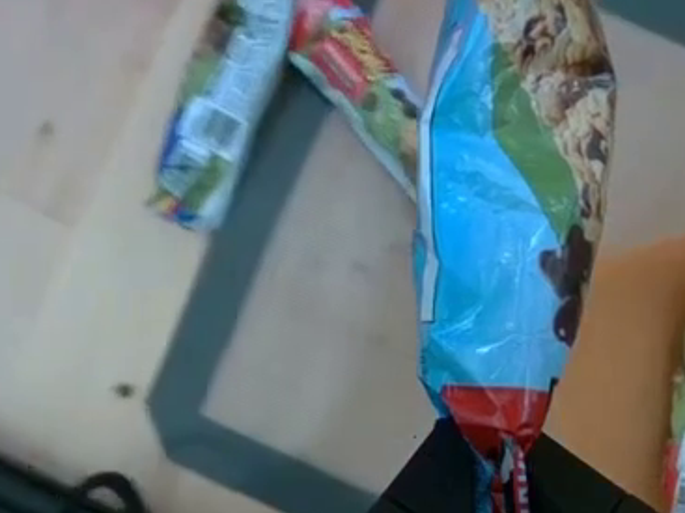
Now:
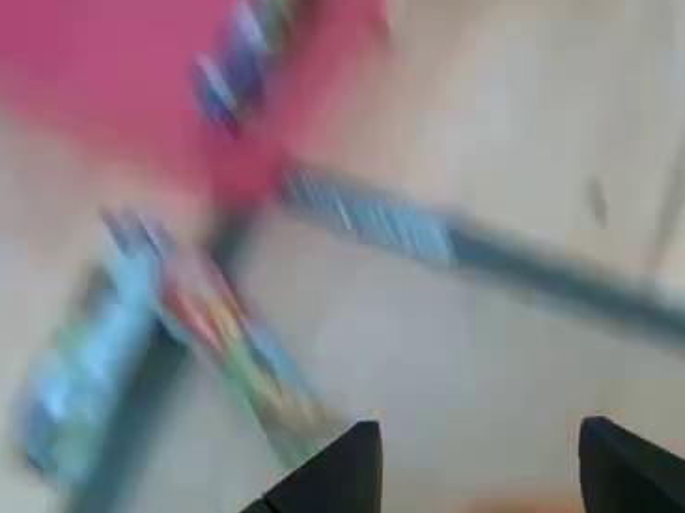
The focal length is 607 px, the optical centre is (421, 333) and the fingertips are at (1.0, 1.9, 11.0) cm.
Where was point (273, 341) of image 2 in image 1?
[403, 77]
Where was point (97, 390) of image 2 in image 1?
[231, 130]
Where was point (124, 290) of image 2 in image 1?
[255, 24]
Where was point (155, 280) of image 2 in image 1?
[288, 13]
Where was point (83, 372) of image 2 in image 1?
[217, 108]
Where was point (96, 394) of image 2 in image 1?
[230, 134]
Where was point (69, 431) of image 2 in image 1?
[207, 171]
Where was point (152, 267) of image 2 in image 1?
[286, 0]
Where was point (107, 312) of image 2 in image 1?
[238, 45]
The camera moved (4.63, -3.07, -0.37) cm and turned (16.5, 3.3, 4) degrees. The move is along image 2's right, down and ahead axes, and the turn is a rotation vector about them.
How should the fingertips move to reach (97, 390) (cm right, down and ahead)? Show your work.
Same point in image 1: (231, 130)
Lens distortion: small
Corrected for the turn = (231, 130) rotated by (-16.5, -3.3, -4) degrees = (195, 324)
Shift in x = 195 - 97 = 98 px
Pixels from centre = 195 - 421 = -226 px
Depth = (focal length * move right - pixels from centre * move ahead) / shift = (607 * 4.63 - (-226) * (-0.37)) / 98 = (2810.41 - 83.62) / 98 = 2726.79 / 98 = 27.8 cm
Right of the camera = (x - centre x) * depth / focal length = (97 - 421) * 27.8 / 607 = -14.8 cm
Down from the camera = (y - centre y) * depth / focal length = (390 - 333) * 27.8 / 607 = 2.6 cm
Offset = (right, down, depth) - fingertips = (-14.8, 2.6, 27.8) - (1.0, 1.9, 11.0) = (-15.8, 0.7, 16.8) cm
If I closed now, would that point be between the fingertips? no
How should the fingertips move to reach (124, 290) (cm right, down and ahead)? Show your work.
Same point in image 1: (255, 24)
Lens distortion: small
Corrected for the turn = (255, 24) rotated by (-16.5, -3.3, -4) degrees = (220, 229)
Shift in x = 220 - 124 = 96 px
Pixels from centre = 220 - 421 = -201 px
Depth = (focal length * move right - pixels from centre * move ahead) / shift = (607 * 4.63 - (-201) * (-0.37)) / 96 = (2810.41 - 74.37) / 96 = 2736.04 / 96 = 28.5 cm
Right of the camera ~ -14.1 cm
Down from the camera ~ -2.0 cm
Offset = (right, down, depth) - fingertips = (-14.1, -2.0, 28.5) - (1.0, 1.9, 11.0) = (-15.1, -3.9, 17.5) cm
If I closed now, would that point be between the fingertips? no
